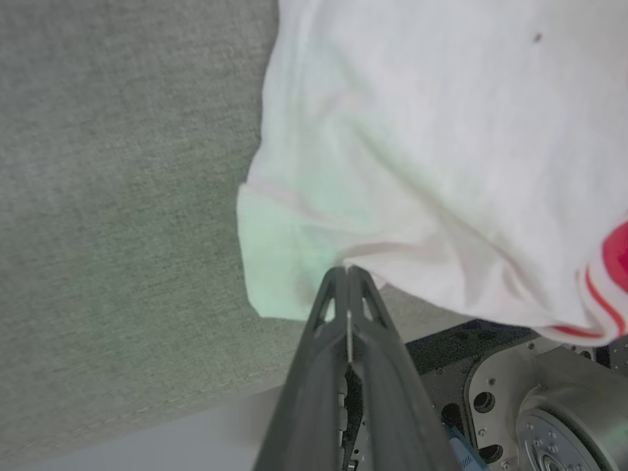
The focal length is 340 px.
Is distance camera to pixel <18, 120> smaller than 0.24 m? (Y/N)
Y.

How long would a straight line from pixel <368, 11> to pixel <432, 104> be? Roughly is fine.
About 4 cm.

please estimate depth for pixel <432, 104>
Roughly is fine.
Maybe 11 cm.

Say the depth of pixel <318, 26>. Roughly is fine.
Close to 11 cm.

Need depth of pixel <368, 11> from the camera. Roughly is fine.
Pixel <368, 11> sits about 11 cm away.

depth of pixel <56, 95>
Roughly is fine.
11 cm.

